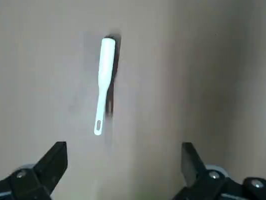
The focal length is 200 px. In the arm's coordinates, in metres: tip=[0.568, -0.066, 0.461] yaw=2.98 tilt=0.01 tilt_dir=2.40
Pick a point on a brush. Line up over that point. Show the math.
Brush: pixel (104, 79)
Going straight down, the gripper lands at: (134, 78)
Gap right in the image ≈ -0.087 m
Gap up in the image ≈ 0.001 m
Image right, in the arm's axes = (cos(yaw), sin(yaw)) = (cos(2.98), sin(2.98)) = (-0.987, 0.161)
Image up, in the arm's axes = (-sin(yaw), cos(yaw)) = (-0.161, -0.987)
Move = gap right · image right + gap up · image up = -0.087 · (-0.987, 0.161) + 0.001 · (-0.161, -0.987) = (0.086, -0.015) m
New position = tip + move = (0.568, -0.066) + (0.086, -0.015) = (0.654, -0.081) m
Length of the move = √(0.086² + (-0.015)²) = 0.087 m
Lined up to begin with (within 0.02 m)? 0.087 ≥ 0.02, so no
